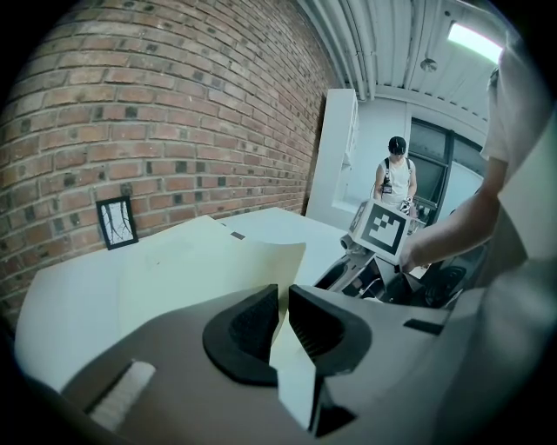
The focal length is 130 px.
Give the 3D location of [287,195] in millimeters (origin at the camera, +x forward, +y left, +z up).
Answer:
(1070, -54, 209)

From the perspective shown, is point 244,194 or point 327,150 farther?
point 327,150

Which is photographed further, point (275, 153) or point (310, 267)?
point (275, 153)

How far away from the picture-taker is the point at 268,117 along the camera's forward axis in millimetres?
626

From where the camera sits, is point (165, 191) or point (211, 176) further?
point (211, 176)

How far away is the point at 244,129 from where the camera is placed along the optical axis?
0.544 m

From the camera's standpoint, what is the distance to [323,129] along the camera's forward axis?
3.512 feet

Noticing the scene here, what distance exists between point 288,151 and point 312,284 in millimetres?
883

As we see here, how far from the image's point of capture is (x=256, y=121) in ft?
1.887

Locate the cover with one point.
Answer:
(205, 266)

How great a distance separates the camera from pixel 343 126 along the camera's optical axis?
973 millimetres

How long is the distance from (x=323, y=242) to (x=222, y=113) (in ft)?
2.249

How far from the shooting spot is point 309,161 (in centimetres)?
120.8

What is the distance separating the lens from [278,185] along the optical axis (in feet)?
3.054

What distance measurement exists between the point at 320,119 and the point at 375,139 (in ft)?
4.227

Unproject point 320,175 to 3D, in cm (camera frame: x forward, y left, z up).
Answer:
(119.9, -38.1, 43.6)

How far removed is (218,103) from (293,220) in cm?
65.5

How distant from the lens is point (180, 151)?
36.5 centimetres
